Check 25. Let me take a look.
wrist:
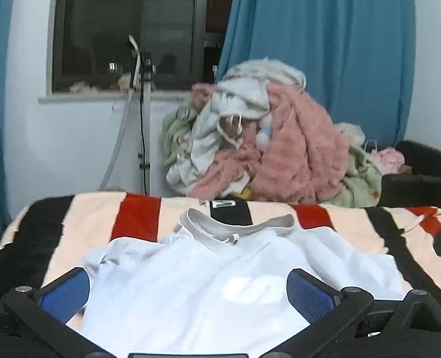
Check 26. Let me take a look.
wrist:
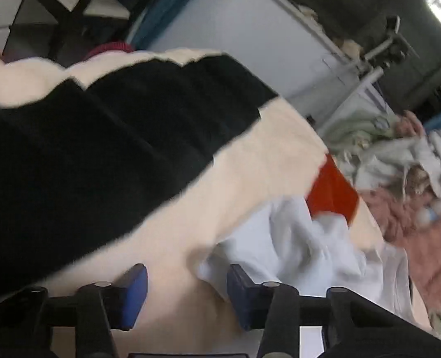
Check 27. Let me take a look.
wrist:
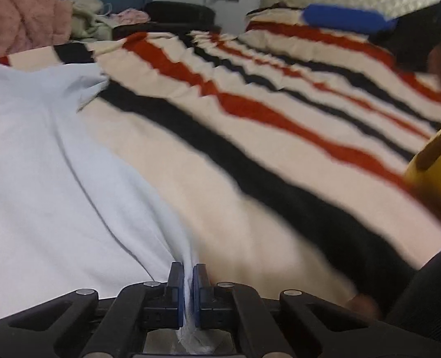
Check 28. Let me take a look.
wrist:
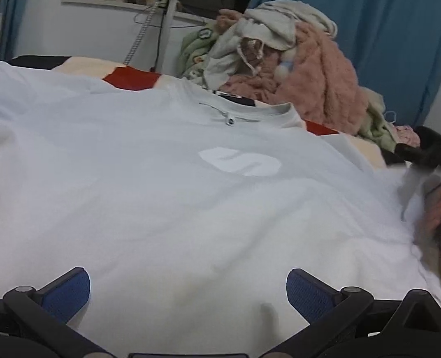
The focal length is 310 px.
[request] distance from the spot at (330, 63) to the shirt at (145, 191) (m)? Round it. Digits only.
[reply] 1.1
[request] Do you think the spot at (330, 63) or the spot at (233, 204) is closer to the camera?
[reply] spot at (233, 204)
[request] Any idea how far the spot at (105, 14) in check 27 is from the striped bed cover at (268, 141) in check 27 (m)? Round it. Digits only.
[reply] 1.5
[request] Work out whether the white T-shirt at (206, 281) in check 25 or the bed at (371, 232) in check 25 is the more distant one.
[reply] bed
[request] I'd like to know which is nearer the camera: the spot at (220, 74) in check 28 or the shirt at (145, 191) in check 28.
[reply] shirt at (145, 191) in check 28
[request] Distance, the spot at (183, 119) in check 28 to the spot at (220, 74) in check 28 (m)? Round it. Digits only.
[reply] 0.8
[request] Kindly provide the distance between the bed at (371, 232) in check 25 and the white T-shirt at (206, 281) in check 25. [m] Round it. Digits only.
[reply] 0.4
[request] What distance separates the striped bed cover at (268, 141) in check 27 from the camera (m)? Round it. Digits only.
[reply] 0.4
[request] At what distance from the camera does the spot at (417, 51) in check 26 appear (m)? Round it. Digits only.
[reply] 1.3
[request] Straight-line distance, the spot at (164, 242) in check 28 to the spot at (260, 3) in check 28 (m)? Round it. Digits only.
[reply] 1.6
